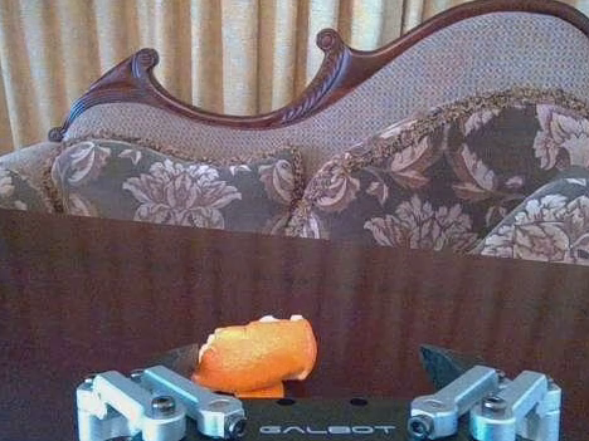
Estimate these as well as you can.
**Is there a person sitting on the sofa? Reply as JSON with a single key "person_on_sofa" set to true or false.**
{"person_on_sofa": false}

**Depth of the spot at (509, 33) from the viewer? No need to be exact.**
1.3 metres.

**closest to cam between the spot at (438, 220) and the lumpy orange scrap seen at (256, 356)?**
The lumpy orange scrap seen at (256, 356).

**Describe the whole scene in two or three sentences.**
A piece of orange peel is in front of a dark brown surface, near a two-fingered metal gripper at the bottom of the view. Behind it is an ornate sofa with a carved wooden frame and flower-patterned cushions. Pale golden curtains hang in the background.

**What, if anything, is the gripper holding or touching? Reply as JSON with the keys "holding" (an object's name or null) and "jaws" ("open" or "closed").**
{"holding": null, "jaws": "open"}

